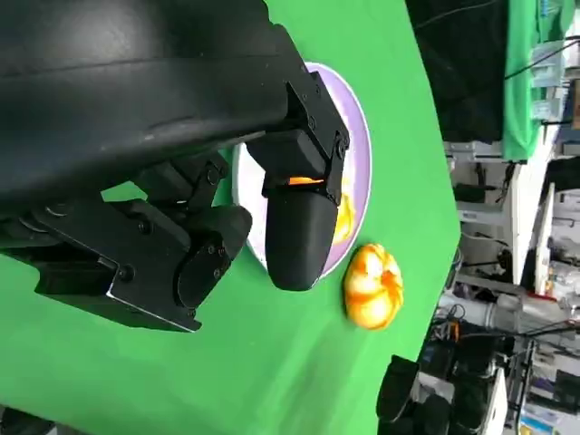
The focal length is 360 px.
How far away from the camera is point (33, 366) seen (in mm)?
189

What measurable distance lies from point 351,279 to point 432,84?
67.7cm

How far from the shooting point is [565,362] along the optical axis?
2.191 m

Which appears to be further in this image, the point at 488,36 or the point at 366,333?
the point at 488,36

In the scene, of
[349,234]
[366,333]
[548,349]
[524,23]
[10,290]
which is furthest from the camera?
[548,349]

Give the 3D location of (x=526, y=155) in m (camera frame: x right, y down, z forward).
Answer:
(0.588, -0.162, 0.899)

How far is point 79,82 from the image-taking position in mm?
52

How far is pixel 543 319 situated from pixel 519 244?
4.242ft

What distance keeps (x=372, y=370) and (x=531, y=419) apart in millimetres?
2341

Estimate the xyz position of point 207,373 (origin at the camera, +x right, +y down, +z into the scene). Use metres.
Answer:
(-0.069, 0.123, 0.280)

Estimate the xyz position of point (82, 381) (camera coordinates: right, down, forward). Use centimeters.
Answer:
(-12.5, 9.6, 20.8)

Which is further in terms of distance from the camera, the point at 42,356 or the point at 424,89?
the point at 424,89

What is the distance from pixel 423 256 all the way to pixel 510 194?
624 mm

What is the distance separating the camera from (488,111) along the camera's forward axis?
34.04 inches

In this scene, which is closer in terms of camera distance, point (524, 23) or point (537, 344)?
point (524, 23)

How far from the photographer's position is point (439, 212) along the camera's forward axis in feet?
2.165

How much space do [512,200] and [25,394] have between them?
47.26 inches

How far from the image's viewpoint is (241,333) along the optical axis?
30.4cm

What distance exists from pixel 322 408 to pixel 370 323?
11.5 centimetres

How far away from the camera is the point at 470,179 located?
291.8 centimetres

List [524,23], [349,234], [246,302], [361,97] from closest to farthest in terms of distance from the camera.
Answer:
[246,302]
[349,234]
[361,97]
[524,23]

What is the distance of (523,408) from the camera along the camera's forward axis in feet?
7.088

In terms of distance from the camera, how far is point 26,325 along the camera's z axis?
0.605 feet
